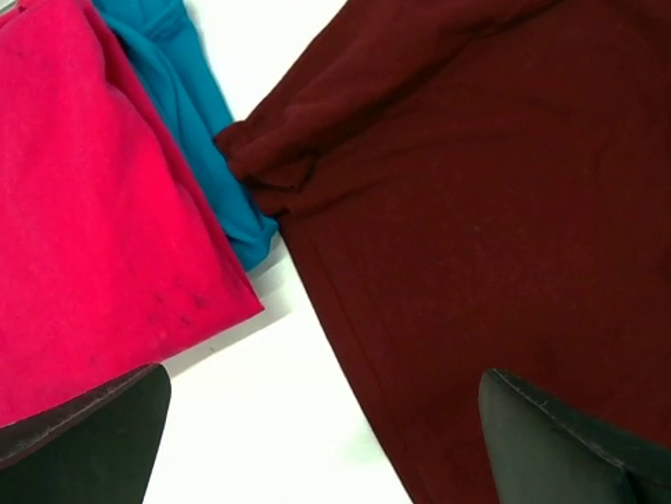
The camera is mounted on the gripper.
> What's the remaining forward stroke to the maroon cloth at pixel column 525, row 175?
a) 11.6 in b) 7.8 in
b
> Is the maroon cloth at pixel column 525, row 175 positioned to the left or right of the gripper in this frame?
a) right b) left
a
